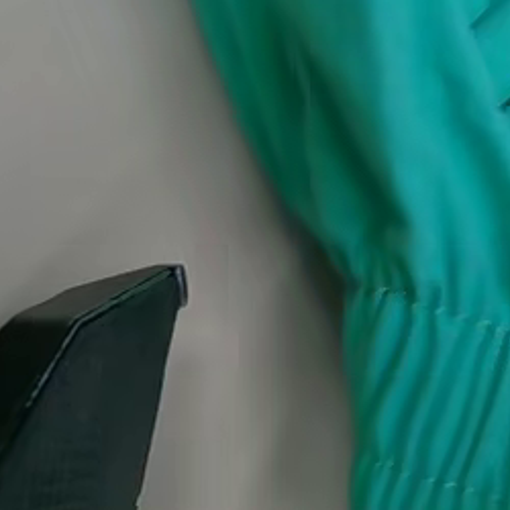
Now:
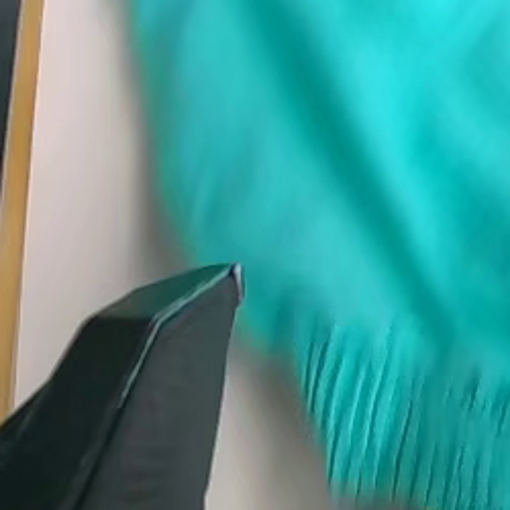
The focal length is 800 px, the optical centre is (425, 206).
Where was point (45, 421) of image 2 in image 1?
on the gripper
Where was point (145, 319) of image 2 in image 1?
on the gripper
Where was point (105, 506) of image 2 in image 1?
on the gripper
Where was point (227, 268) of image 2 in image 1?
on the gripper
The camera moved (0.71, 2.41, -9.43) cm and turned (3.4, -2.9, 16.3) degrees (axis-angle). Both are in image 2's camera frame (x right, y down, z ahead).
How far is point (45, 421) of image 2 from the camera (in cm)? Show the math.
In image 1: it moves with the camera, so can't triangulate
Estimated depth ≈ 6.3 cm
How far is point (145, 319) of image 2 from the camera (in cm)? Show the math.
In image 1: it moves with the camera, so can't triangulate
Estimated depth ≈ 7.5 cm
